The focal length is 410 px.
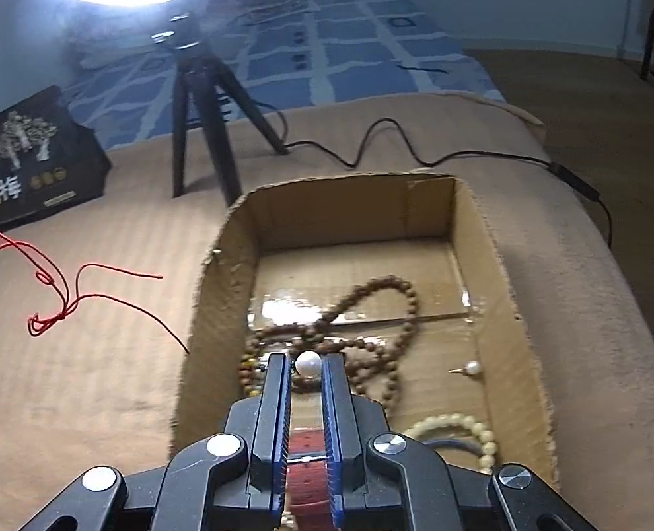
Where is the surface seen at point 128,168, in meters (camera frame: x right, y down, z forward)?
(-0.255, -0.125, 0.471)

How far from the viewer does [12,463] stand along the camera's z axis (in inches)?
8.78

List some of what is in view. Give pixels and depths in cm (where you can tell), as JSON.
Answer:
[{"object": "pearl stud", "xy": [473, 368], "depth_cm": 23.7}, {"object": "brown bead string", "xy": [380, 311]}, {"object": "box", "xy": [209, 324], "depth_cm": 23.6}, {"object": "red strap", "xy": [308, 502], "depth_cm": 15.1}, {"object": "pale bracelet", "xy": [454, 422]}]

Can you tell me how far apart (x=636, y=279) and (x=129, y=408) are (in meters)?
0.854

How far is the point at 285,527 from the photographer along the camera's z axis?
0.619 feet

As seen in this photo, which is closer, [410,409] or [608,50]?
[410,409]

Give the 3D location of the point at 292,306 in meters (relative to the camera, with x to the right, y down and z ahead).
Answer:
(-0.024, 0.029, 0.289)

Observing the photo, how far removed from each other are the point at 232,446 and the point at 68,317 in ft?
1.070

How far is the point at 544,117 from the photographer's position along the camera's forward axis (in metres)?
1.048

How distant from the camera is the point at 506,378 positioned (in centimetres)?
20.7

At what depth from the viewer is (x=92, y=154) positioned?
16.72 inches

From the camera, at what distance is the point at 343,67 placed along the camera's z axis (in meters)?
0.620

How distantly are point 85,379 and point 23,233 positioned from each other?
0.286 metres

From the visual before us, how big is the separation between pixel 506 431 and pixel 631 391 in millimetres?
115

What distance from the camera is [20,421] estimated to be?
0.816 feet

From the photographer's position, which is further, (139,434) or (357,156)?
(357,156)

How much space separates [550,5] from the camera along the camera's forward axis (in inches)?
49.39
